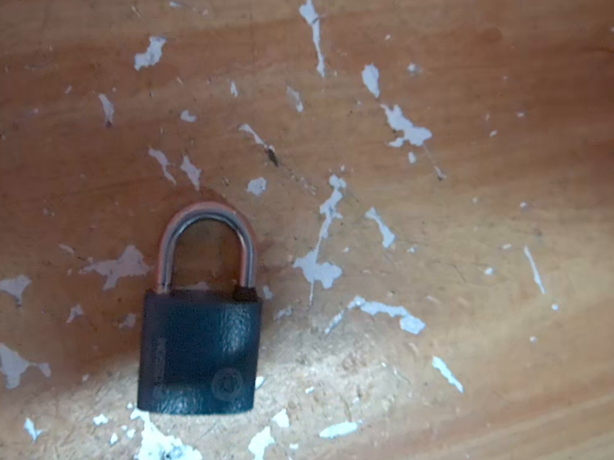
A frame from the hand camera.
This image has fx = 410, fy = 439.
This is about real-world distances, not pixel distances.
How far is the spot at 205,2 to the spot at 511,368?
0.171 m

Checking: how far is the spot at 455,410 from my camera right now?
0.170 m

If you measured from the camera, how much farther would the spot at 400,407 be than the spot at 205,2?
0.035 m

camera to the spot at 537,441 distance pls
0.185 m

